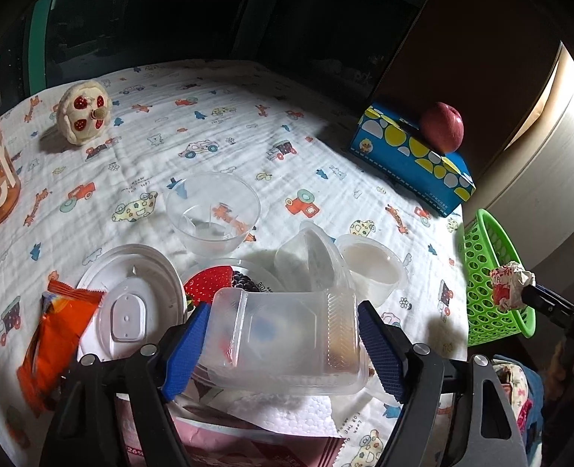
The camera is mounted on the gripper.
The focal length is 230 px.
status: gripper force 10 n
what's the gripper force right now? the gripper force is 10 n.
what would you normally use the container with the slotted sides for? holding or storing things
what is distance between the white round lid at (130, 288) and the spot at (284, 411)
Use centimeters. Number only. 13.1
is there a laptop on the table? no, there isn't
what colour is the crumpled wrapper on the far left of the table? it's orange-red.
